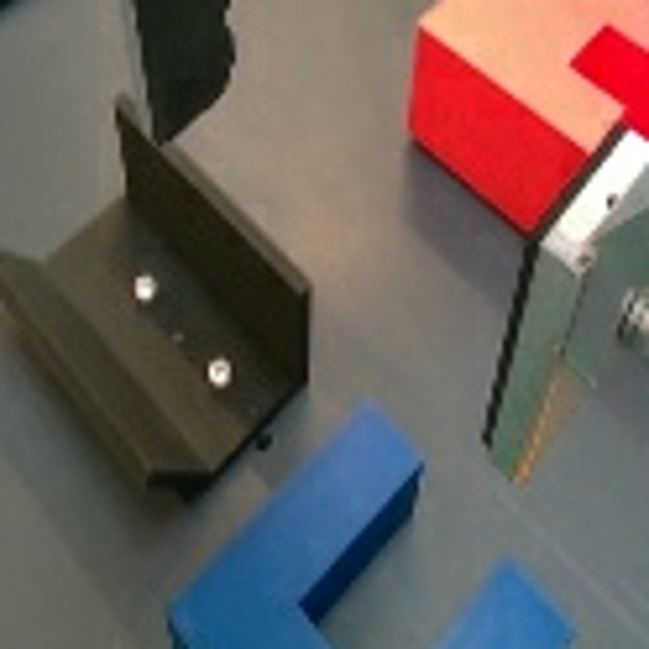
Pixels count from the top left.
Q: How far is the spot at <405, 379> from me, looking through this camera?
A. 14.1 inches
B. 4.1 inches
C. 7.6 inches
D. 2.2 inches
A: A. 14.1 inches
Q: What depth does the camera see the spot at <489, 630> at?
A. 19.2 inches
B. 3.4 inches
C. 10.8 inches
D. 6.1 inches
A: C. 10.8 inches
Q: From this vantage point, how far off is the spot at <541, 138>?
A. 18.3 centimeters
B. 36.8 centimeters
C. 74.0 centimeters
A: B. 36.8 centimeters
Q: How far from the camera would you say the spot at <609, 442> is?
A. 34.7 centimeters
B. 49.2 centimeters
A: A. 34.7 centimeters
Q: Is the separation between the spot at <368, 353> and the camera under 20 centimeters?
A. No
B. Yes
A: A. No
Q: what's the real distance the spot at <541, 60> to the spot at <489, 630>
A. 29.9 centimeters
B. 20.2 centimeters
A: B. 20.2 centimeters
